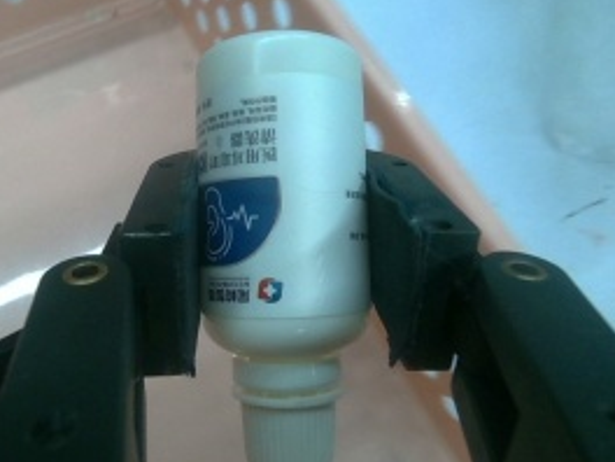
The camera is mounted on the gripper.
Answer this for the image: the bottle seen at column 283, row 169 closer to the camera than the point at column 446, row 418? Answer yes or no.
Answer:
yes
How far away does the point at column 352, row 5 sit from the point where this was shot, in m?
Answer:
approximately 0.236 m
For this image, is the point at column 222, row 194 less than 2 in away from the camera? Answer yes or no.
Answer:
no
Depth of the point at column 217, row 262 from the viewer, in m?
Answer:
approximately 0.095 m
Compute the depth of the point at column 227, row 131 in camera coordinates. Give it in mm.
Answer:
approximately 94 mm
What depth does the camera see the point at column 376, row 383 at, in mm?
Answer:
approximately 179 mm
